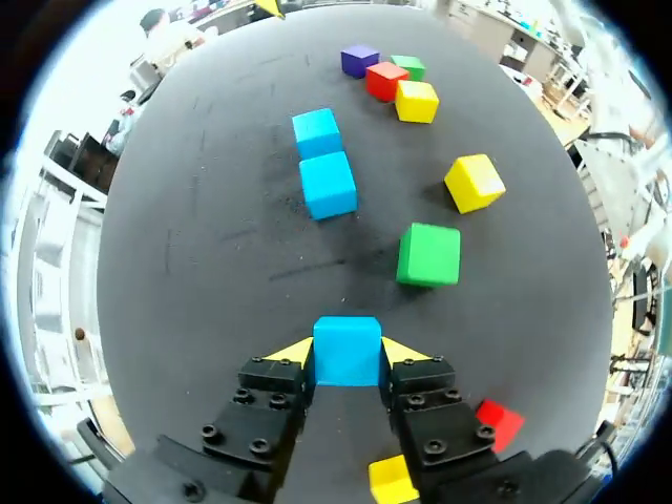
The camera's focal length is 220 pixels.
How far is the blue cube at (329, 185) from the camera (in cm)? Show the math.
Physical span ≈ 2.9 cm
Edge pixels: (304, 192), (353, 179)
Span in the image = sqrt((353 - 304)^2 + (192 - 179)^2) = 51 px
Distance = focal length * physical span / span in the image = 220 * 2.9 / 51 = 12.5 cm
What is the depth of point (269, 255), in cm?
14.6
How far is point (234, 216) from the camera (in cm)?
15.4
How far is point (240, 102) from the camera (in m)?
0.186
